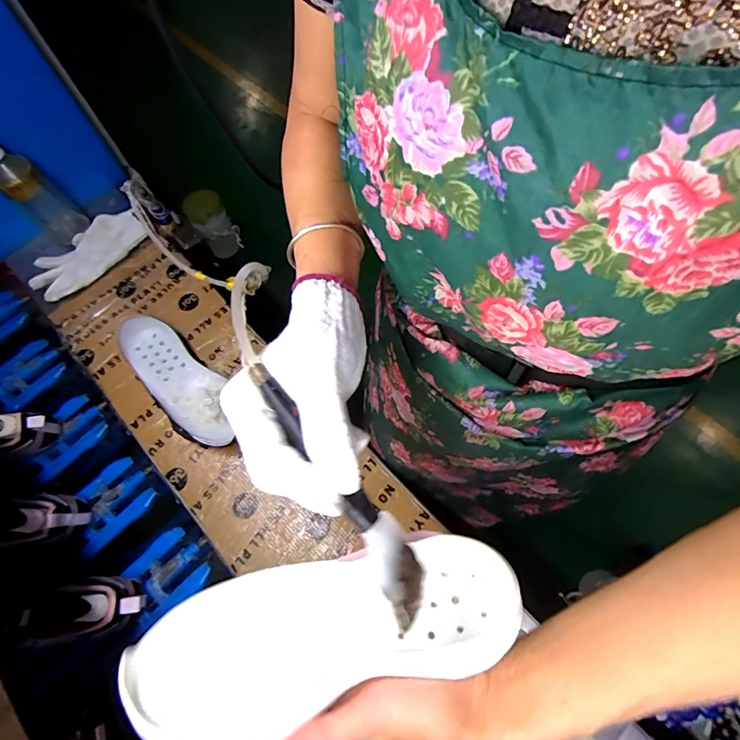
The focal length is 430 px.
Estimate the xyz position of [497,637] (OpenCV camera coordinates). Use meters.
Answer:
(0.074, 0.156, 0.249)

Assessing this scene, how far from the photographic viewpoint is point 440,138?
186mm

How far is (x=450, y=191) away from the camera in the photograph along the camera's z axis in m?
0.20

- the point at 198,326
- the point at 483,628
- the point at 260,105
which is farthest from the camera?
the point at 260,105

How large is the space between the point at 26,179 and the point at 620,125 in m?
0.78

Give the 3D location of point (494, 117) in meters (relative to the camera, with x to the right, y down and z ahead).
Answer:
(0.048, -0.097, 0.164)

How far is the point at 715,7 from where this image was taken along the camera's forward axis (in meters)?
0.12

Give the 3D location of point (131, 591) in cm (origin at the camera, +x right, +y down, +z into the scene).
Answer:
(-28.8, 26.7, 51.5)

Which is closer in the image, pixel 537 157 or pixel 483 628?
pixel 537 157

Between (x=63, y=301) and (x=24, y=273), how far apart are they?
0.12 metres

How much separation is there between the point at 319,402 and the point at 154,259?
630 mm

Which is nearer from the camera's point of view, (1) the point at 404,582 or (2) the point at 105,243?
(1) the point at 404,582

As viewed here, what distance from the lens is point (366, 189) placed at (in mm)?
244

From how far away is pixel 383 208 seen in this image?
240 millimetres

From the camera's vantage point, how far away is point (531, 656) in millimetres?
247

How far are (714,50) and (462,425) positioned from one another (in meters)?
0.29

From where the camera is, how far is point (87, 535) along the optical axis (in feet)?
1.91

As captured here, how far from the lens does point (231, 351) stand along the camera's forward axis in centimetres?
66.0

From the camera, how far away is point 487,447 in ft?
1.27

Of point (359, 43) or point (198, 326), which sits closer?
point (359, 43)

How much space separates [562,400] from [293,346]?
203 mm

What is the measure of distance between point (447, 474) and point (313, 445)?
0.31 m

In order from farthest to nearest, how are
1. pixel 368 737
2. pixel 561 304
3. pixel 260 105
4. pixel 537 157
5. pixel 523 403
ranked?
pixel 260 105 → pixel 523 403 → pixel 368 737 → pixel 561 304 → pixel 537 157
